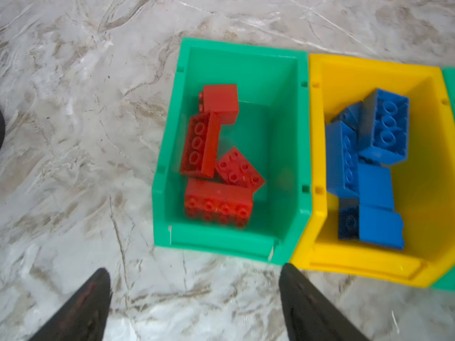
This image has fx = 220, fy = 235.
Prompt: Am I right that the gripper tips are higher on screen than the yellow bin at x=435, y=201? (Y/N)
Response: N.

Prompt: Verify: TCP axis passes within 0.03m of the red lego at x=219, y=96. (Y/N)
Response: N.

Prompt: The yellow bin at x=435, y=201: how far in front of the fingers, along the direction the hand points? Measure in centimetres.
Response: 9cm.

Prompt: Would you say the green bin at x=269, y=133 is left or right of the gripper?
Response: Right.

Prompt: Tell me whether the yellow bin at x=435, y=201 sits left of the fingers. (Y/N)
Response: N.

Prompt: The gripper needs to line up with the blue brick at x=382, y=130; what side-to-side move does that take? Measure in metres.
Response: Right: 0.18m.

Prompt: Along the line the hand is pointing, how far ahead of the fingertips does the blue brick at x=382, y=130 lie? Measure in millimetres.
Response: 131mm.

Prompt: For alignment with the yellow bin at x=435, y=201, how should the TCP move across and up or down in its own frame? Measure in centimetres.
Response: Right: 20cm, then down: 3cm.

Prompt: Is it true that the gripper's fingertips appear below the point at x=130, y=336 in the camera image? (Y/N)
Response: N.

